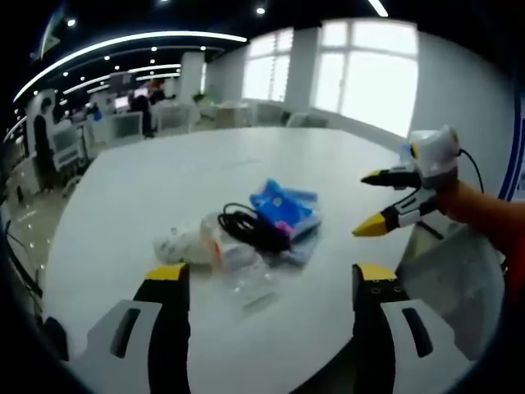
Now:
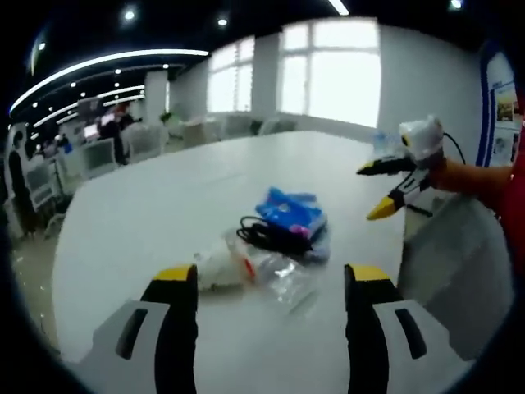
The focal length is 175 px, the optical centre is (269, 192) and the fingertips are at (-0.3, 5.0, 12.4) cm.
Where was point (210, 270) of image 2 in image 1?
[180, 245]
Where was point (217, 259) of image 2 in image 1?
[189, 237]
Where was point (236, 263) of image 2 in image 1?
[206, 244]
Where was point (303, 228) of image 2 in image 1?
[287, 226]
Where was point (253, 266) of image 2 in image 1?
[220, 251]
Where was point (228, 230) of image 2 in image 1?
[212, 213]
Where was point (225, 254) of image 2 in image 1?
[196, 233]
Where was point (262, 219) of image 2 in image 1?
[252, 209]
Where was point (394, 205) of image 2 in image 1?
[385, 225]
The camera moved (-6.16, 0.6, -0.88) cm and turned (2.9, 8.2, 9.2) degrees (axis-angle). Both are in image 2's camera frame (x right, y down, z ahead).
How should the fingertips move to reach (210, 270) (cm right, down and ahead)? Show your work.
In image 1: (180, 245)
Lens distortion: too large to triangulate
Depth by eye ~ 19.8 cm
Right of the camera ~ -7.5 cm
Down from the camera ~ 10.0 cm
Offset = (right, down, depth) - fingertips = (-7.5, 10.0, 19.8) - (-0.3, 5.0, 12.4) = (-7.2, 5.0, 7.4) cm
Between the fingers? no
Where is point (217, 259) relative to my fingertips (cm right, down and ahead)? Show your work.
In image 1: (189, 237)
Lens distortion: too large to triangulate
Depth by eye ~ 20.4 cm
Right of the camera ~ -6.6 cm
Down from the camera ~ 8.6 cm
Offset = (right, down, depth) - fingertips = (-6.6, 8.6, 20.4) - (-0.3, 5.0, 12.4) = (-6.3, 3.6, 8.0) cm
Between the fingers? no
